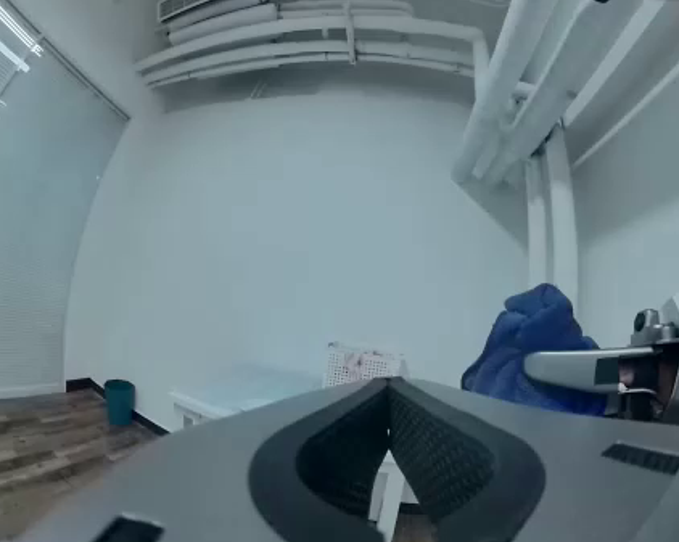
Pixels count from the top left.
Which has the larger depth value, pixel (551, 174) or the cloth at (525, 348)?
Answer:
pixel (551, 174)
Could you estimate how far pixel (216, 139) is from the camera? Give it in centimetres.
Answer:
approximately 168 centimetres
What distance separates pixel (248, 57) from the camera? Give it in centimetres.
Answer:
approximately 136 centimetres
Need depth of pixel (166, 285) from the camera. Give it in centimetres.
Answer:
approximately 154 centimetres
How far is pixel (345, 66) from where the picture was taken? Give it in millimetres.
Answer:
approximately 1582 millimetres
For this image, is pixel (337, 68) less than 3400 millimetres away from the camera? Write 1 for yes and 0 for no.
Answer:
1
